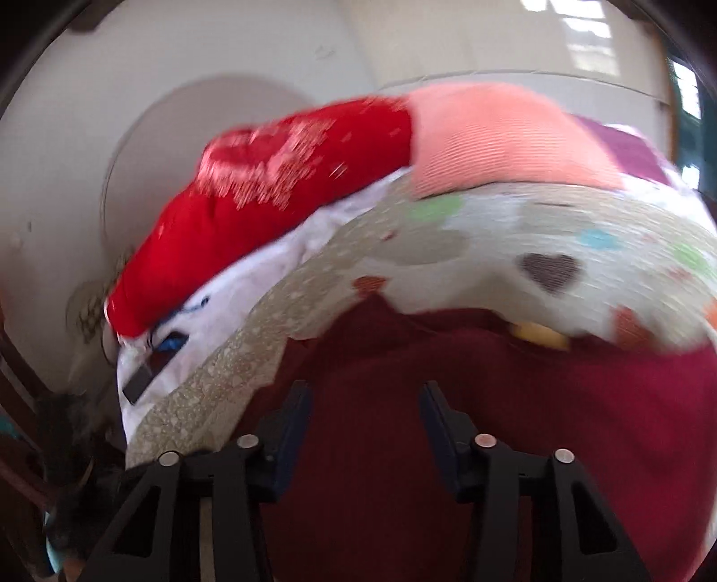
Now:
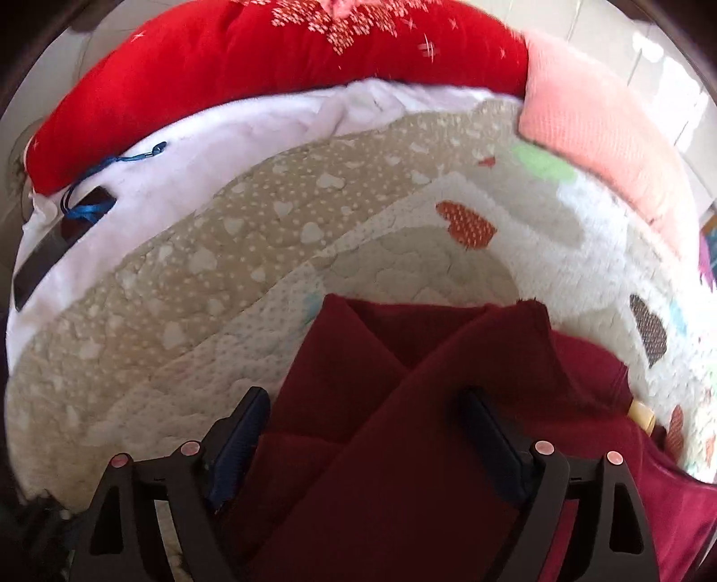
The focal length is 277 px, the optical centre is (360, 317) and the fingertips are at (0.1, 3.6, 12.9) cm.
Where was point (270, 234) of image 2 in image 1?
[273, 329]
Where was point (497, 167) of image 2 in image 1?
[396, 236]
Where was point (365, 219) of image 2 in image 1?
[314, 307]
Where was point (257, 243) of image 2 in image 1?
[268, 334]
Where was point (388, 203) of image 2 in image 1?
[325, 294]
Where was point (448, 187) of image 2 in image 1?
[360, 268]
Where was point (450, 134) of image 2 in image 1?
[365, 230]
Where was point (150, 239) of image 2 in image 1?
[217, 348]
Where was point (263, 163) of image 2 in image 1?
[264, 296]
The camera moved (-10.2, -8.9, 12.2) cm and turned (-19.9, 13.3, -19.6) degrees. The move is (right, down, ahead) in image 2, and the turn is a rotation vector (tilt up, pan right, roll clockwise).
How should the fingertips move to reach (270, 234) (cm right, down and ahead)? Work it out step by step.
Match in image 1: (273, 329)
Lens distortion: small
With the camera's turn undone = (273, 329) rotated by (19.9, -13.3, 19.6) degrees = (206, 178)
Disparity in x = 206 − 270 = -64 px
Pixels from centre = 206 − 360 = -154 px
Depth = (focal length × move right − pixels from centre × move ahead) ÷ disparity = (277 × (-10.2) − (-154) × 12.2) ÷ (-64) = (-2825.4 − (-1878.8)) ÷ (-64) = -946.6 ÷ (-64) = 14.8 cm
Right of the camera ≈ -5.2 cm
Down from the camera ≈ -4.8 cm
From the fingertips = (right, down, depth) − fingertips = (-5.2, -4.8, 14.8) − (0.1, 3.6, 12.9) = (-5.3, -8.4, 1.9) cm
If I closed now, would that point be between the fingertips? no
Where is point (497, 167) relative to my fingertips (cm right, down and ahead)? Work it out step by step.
Match in image 1: (396, 236)
Lens distortion: too large to triangulate
Estimated depth ≈ 21.2 cm
Right of the camera ≈ 13.1 cm
Down from the camera ≈ -14.4 cm
From the fingertips = (right, down, depth) − fingertips = (13.1, -14.4, 21.2) − (0.1, 3.6, 12.9) = (13.0, -18.0, 8.3) cm
If I closed now, would that point be between the fingertips? no
